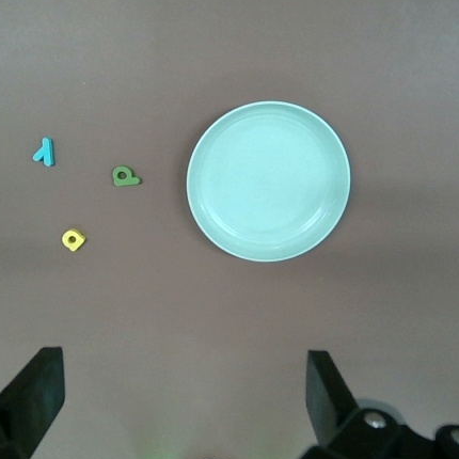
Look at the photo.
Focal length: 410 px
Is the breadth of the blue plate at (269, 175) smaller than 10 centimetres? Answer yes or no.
no
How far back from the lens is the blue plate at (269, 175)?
roughly 520 millimetres
